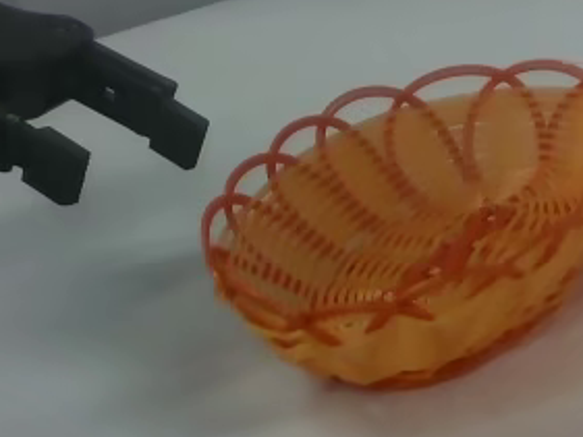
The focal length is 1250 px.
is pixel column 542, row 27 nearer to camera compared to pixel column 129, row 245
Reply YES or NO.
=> NO
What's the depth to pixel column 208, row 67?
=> 0.735 m
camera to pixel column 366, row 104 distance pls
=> 0.616 m
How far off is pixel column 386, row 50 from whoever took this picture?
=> 0.695 m
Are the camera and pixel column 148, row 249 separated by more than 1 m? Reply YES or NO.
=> NO
